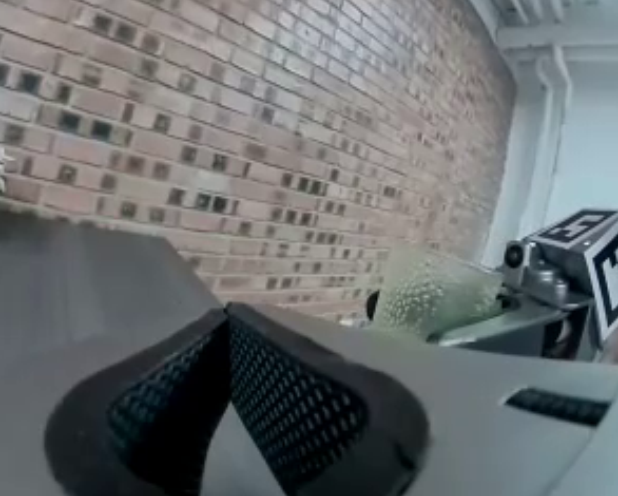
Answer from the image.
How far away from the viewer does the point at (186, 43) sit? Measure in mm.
637 millimeters
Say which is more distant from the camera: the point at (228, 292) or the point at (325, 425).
the point at (228, 292)
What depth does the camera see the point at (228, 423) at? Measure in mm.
342 millimeters
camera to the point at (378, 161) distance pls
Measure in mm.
1361 millimeters
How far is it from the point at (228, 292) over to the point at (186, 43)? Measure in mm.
773 millimeters
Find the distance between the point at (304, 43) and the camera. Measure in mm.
881 millimeters
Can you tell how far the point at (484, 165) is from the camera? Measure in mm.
2396 millimeters
